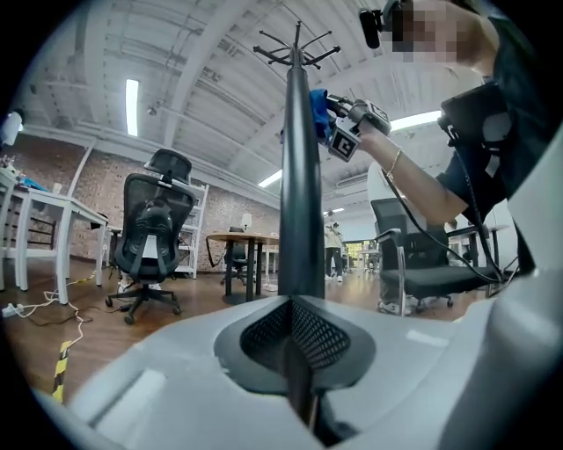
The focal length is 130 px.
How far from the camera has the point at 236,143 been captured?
7.146 ft

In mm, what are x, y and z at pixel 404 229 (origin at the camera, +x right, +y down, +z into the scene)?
(857, 4, 773)

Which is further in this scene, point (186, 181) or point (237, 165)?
point (237, 165)

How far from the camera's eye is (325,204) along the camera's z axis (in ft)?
16.72

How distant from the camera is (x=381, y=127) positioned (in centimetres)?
20.3

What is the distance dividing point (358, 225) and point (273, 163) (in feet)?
13.91

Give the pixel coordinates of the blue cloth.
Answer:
(318, 115)

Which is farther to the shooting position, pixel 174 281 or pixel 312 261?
pixel 174 281

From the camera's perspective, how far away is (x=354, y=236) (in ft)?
17.38

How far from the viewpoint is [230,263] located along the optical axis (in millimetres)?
1622

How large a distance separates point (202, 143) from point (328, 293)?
4040 millimetres

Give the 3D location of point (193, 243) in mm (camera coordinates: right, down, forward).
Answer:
(-2113, 315, 2664)

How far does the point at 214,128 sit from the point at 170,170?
2374mm

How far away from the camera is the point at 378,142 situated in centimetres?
19.6

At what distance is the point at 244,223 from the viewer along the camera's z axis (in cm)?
180.6

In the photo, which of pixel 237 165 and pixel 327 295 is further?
pixel 237 165

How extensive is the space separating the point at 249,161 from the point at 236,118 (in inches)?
48.78

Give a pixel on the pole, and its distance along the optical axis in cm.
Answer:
(301, 194), 14.1 cm

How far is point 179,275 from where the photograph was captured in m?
2.14
